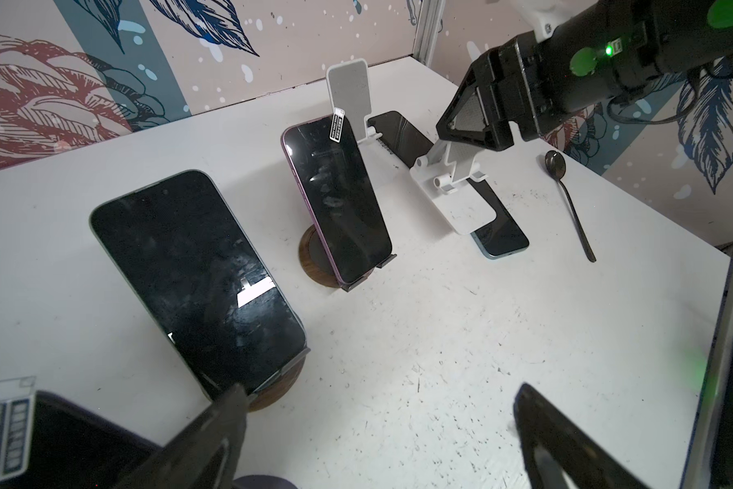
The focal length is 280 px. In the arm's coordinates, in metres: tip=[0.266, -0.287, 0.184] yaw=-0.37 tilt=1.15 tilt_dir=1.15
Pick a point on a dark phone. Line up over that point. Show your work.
Dark phone: pixel (192, 271)
Where the gripper would land: (349, 445)
Offset right in the picture ≈ -0.115 m
Offset up in the picture ≈ 0.081 m
Picture right, in the arm's axes = (cos(yaw), sin(yaw)) = (cos(-0.37), sin(-0.37)) = (0.932, -0.362)
Picture up, in the arm's axes = (-sin(yaw), cos(yaw)) = (0.362, 0.932)
Move = offset right × picture right + offset up × picture up = -0.115 × (0.932, -0.362) + 0.081 × (0.362, 0.932) = (-0.078, 0.117) m
Target = tip + move = (0.266, -0.287) + (-0.078, 0.117) = (0.188, -0.170) m
Distance to move = √((-0.078)² + 0.117²) = 0.141 m
Lined up already (within 0.02 m)? 0.141 ≥ 0.02, so no
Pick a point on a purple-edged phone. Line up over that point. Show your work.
Purple-edged phone: pixel (336, 199)
Where the gripper would land: (349, 445)
Offset right in the picture ≈ -0.028 m
Offset up in the picture ≈ 0.172 m
Picture right, in the arm's axes = (cos(yaw), sin(yaw)) = (cos(-0.37), sin(-0.37)) = (0.932, -0.362)
Picture up, in the arm's axes = (-sin(yaw), cos(yaw)) = (0.362, 0.932)
Move = offset right × picture right + offset up × picture up = -0.028 × (0.932, -0.362) + 0.172 × (0.362, 0.932) = (0.036, 0.170) m
Target = tip + move = (0.266, -0.287) + (0.036, 0.170) = (0.302, -0.117) m
Distance to move = √(0.036² + 0.170²) = 0.174 m
Lined up already (within 0.02 m)? 0.174 ≥ 0.02, so no
